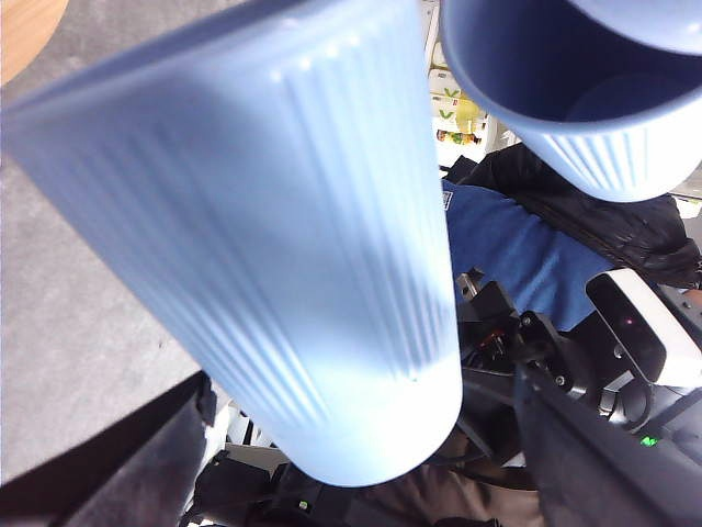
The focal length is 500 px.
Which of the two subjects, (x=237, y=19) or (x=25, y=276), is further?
(x=25, y=276)

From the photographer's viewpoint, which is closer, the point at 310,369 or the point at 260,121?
the point at 260,121

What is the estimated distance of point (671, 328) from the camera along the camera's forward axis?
241 millimetres

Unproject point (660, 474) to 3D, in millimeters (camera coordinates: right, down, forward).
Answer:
(47, 34, 79)

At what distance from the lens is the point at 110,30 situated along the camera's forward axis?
0.234 meters

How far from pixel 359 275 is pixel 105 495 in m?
0.053

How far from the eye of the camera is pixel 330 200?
7.3 cm

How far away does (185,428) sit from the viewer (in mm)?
105

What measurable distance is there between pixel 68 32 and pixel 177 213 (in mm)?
196

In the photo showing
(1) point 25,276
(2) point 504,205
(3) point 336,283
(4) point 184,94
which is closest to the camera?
(4) point 184,94

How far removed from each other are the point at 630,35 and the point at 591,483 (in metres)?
0.113

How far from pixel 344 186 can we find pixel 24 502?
0.065 m

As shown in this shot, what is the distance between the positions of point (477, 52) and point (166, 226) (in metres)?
0.118

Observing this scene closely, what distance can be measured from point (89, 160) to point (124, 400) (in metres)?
0.308

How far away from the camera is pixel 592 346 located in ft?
0.913

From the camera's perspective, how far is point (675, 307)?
25.3cm

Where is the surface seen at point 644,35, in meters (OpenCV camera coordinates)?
(0.073, -0.059, 0.131)

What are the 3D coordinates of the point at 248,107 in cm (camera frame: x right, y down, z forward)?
(-1.4, -1.9, 6.1)

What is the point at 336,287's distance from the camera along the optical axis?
84mm

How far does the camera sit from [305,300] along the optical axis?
83 mm

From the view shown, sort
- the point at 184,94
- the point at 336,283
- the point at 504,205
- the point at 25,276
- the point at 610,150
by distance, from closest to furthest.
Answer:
the point at 184,94 < the point at 336,283 < the point at 610,150 < the point at 25,276 < the point at 504,205

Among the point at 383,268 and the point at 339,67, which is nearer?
the point at 339,67

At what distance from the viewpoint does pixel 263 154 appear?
0.065 meters
